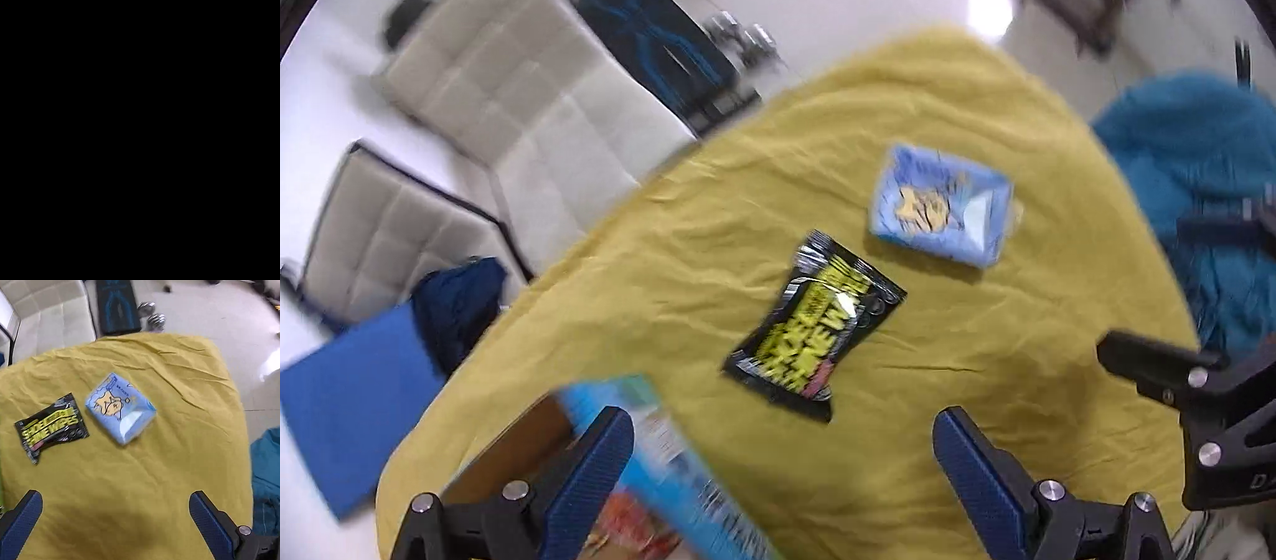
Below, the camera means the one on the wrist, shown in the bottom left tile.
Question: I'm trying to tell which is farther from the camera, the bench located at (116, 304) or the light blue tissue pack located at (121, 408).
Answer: the bench

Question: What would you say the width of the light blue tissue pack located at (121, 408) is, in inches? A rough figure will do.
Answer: ~4 inches

